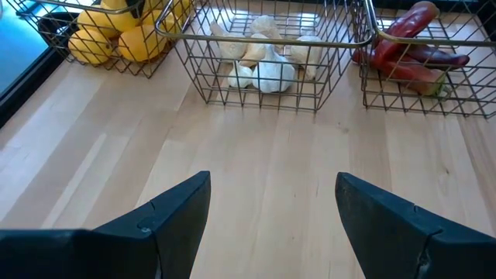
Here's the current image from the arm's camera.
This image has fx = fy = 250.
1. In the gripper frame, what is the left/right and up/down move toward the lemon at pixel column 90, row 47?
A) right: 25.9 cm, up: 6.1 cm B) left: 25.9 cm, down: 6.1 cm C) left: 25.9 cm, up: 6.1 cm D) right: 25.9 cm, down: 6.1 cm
C
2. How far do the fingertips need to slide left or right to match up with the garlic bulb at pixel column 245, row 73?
Left: 1.8 cm
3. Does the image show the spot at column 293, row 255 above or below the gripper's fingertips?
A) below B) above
A
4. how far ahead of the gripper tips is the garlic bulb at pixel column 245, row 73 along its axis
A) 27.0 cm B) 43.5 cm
A
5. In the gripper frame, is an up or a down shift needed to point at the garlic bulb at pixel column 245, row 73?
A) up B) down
A
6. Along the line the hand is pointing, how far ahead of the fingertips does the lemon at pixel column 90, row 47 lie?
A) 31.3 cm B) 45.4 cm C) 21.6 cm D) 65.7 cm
A
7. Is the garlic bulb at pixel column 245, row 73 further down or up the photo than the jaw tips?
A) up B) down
A
